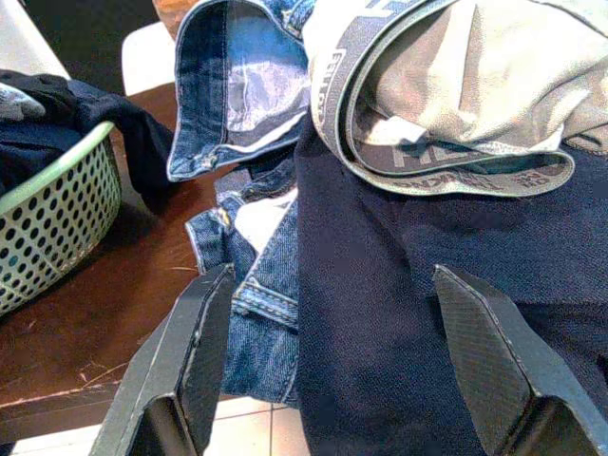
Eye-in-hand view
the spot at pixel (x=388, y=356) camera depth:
14 cm
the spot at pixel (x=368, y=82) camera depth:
15 cm
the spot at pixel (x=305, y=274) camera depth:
17 cm
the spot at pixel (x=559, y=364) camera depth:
7 cm
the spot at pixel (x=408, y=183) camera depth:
15 cm
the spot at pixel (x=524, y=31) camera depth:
14 cm
